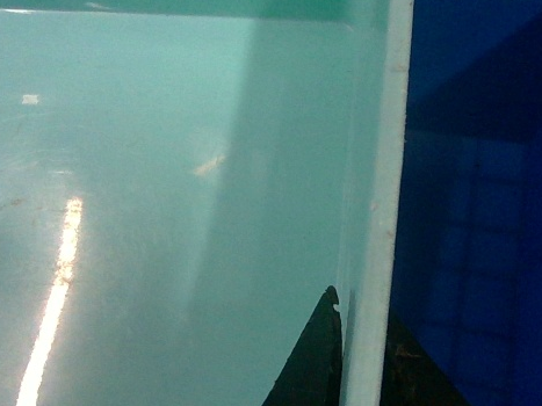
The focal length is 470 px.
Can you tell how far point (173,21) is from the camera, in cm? Around 19.1 cm.
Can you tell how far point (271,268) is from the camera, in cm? Around 16.2 cm.
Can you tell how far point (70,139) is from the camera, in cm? Around 18.3 cm.
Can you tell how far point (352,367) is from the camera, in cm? Around 6.7 cm.
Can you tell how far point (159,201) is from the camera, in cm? Around 17.2 cm.
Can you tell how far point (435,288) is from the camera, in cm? Around 27.0 cm.
